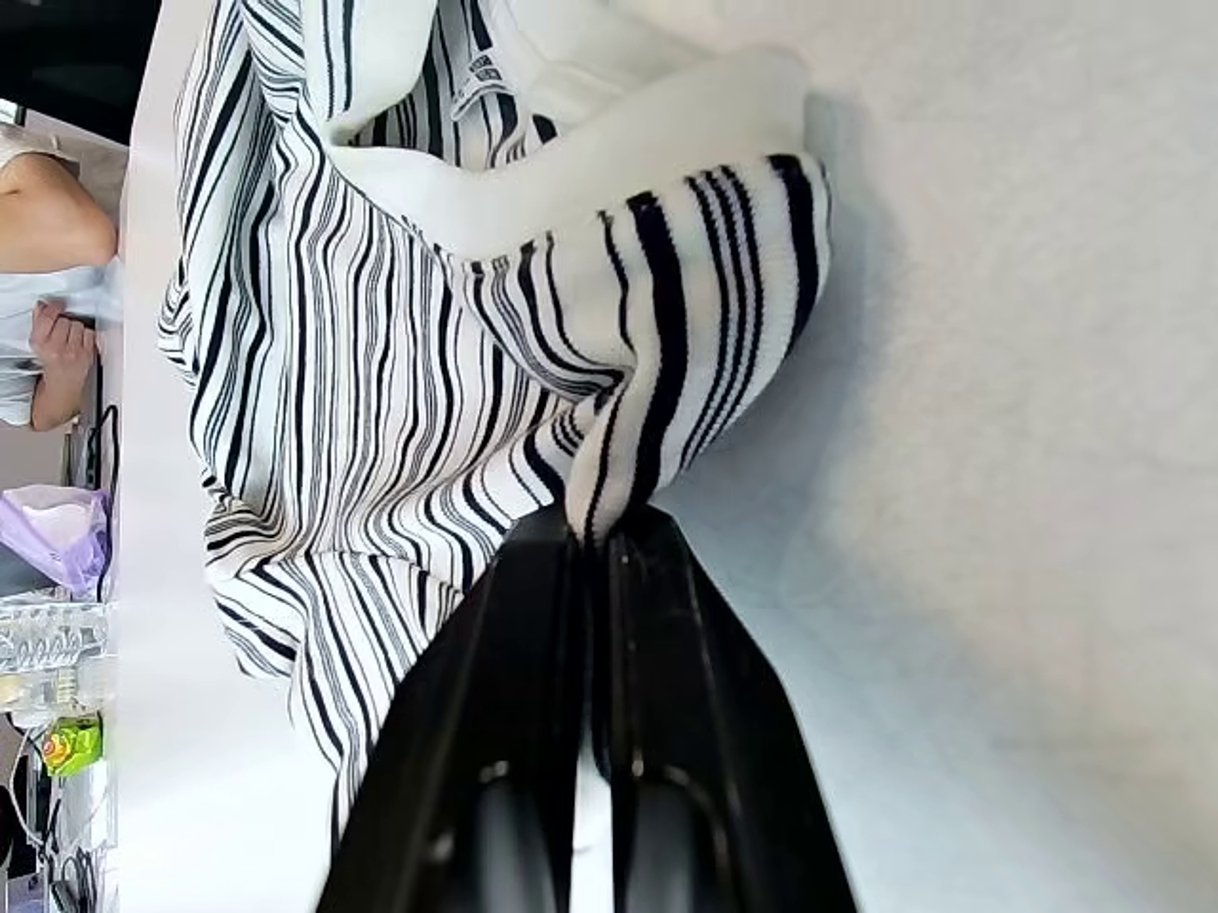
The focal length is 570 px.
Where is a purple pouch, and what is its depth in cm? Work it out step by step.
Location: (52, 524)
Edge pixels: (52, 578), (55, 487)
Span in pixels = sqrt((55 - 52)**2 + (578 - 487)**2) = 91 px
Actual span ~ 10.0 cm
Distance from the camera = focal length * actual span / span in pixels = 570 * 10.0 / 91 = 62.6 cm
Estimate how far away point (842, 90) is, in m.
0.086
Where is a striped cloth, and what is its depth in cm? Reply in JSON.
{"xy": [404, 390], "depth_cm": 16.2}
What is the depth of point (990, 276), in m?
0.075
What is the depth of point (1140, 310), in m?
0.067
